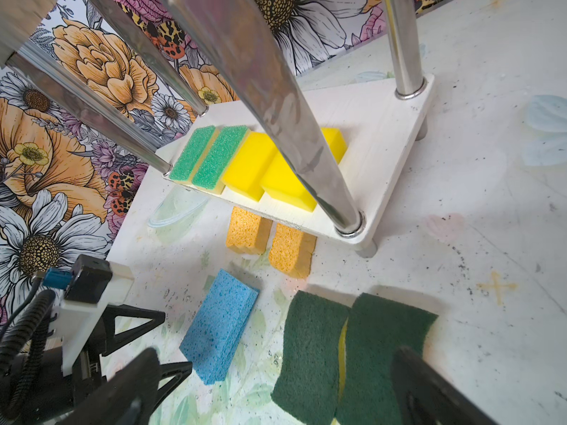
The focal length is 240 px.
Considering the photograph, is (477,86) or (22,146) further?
(22,146)

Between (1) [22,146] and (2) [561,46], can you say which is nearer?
(2) [561,46]

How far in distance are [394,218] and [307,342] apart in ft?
0.537

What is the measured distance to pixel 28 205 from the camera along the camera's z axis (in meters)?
0.602

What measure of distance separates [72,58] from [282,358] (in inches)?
34.71

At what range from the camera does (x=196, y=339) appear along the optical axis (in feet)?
1.033

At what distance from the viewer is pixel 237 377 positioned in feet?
0.953

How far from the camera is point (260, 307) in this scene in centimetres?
32.1

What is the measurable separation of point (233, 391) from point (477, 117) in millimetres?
424

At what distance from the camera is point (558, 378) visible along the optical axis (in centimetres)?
17.0

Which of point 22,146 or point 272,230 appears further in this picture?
point 22,146

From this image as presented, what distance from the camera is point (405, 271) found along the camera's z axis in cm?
25.2

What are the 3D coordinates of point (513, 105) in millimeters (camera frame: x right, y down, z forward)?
(250, -109, 276)

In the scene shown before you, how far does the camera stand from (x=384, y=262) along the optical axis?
26.7cm

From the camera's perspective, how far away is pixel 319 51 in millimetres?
535

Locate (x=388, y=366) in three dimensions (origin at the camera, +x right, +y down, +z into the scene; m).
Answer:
(0.089, 0.124, 0.200)

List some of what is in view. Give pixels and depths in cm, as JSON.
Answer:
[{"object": "shelf post", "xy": [273, 110], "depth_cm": 12.8}]

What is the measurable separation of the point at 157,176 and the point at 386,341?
2.462 feet
